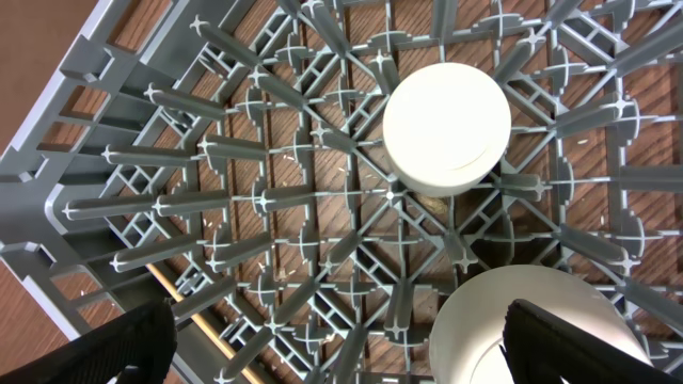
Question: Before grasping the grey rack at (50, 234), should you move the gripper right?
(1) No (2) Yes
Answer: (1)

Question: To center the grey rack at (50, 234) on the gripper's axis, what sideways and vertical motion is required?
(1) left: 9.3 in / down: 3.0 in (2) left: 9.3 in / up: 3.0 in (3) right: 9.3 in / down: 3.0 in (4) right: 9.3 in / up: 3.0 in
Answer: (1)

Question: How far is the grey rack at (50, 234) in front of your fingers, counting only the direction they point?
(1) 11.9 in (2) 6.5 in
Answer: (2)

